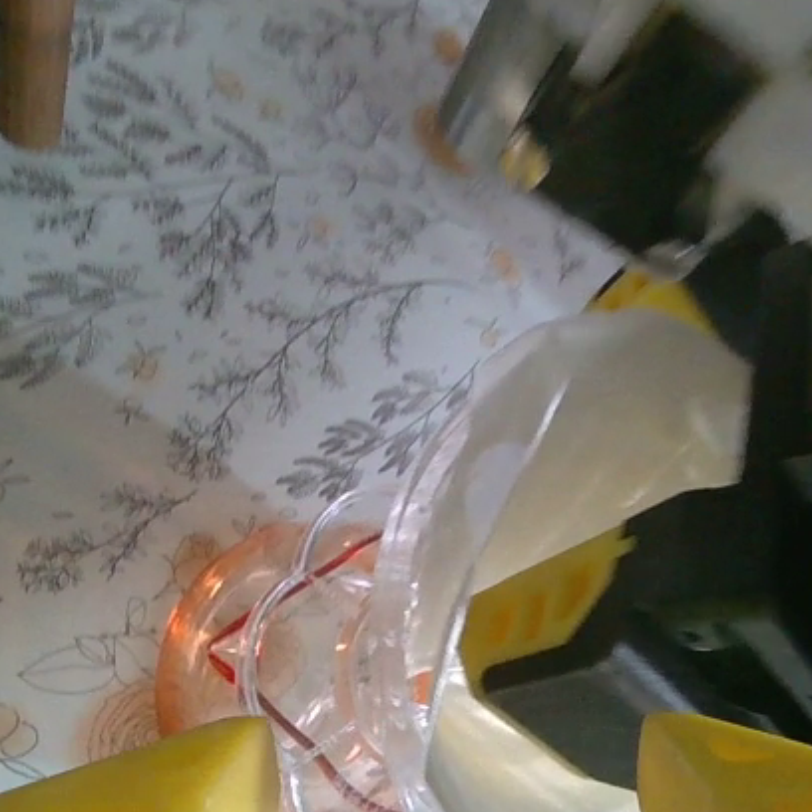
The fingertips would draw level with the wooden handle at (46,34) after a forward move of 17.4 centimetres.
The end effector points straight at the wooden handle at (46,34) after shifting 11.4 centimetres to the left and 8.6 centimetres up.
